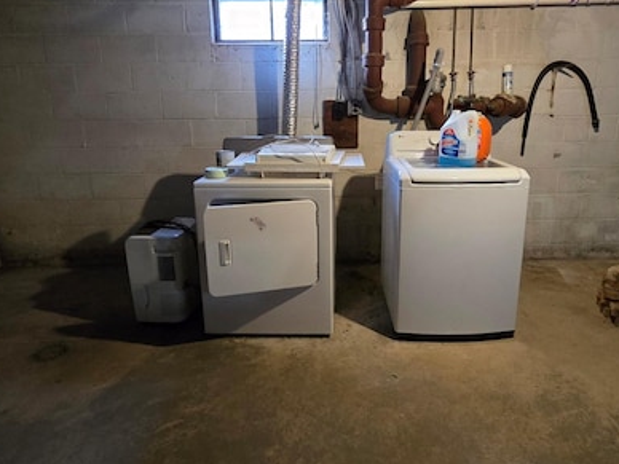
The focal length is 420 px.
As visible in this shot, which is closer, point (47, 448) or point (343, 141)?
point (47, 448)

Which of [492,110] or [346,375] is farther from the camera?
[492,110]

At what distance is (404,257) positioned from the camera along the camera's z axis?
212 cm

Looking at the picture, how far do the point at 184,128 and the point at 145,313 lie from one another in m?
1.38

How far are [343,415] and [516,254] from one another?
3.70 feet

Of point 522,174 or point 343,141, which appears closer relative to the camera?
point 522,174

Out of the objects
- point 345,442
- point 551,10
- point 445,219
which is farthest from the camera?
point 551,10

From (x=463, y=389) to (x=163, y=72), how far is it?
2.78 meters

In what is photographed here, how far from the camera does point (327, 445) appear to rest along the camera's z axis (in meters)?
1.67

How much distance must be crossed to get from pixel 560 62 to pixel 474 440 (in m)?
2.61

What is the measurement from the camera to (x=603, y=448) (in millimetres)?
1583

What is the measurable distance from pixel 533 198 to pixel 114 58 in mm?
3296

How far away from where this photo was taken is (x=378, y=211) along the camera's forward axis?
3.22 meters

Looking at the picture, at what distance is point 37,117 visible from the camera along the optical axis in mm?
3140

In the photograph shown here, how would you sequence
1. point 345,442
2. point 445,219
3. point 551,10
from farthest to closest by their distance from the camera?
point 551,10 → point 445,219 → point 345,442

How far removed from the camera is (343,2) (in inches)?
111

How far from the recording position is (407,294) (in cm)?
219

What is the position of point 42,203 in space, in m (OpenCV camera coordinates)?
(-2.03, -0.24, 3.33)

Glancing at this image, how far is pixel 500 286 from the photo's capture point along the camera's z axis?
2128mm

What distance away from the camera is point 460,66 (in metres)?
2.88

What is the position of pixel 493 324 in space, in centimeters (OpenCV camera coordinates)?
(98, 48, 222)

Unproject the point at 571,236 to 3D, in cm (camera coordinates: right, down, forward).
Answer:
(208, 3, 321)

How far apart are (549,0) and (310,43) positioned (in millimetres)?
1689
